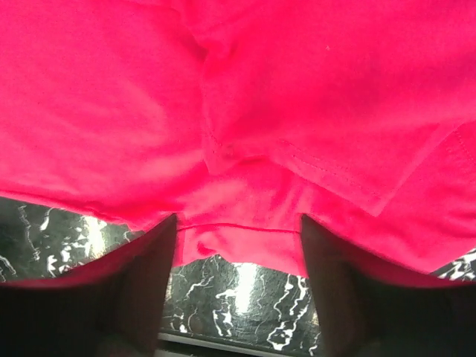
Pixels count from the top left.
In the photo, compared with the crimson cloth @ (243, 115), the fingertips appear lower.
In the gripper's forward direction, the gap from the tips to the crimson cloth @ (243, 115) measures 2.4 inches.
